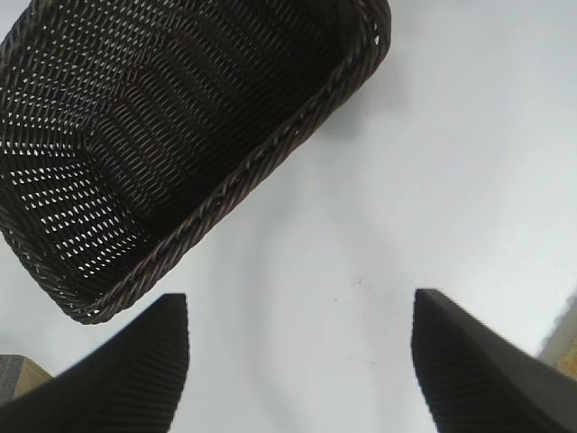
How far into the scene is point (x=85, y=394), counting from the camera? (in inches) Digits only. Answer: 2.9
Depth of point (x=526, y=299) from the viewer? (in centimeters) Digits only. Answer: 31.9
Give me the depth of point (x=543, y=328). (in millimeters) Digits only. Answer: 316
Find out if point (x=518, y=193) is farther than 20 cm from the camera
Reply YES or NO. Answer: YES.
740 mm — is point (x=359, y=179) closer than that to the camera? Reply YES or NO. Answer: YES.
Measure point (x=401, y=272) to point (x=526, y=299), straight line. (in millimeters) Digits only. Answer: 84
